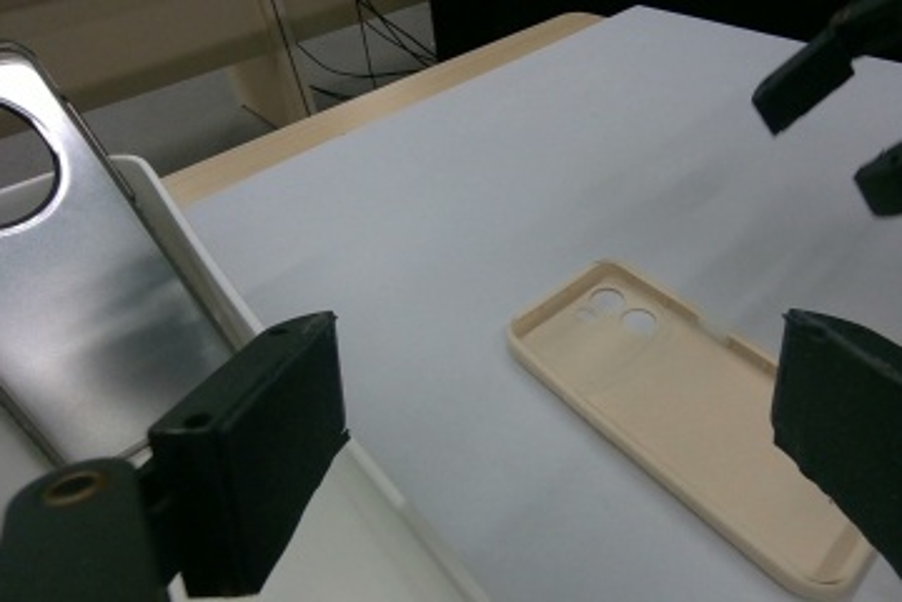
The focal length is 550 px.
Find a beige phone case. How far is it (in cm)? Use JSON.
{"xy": [670, 385], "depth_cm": 24.9}
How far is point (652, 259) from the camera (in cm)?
31.4
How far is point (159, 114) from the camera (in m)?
2.077
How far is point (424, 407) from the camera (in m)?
0.248
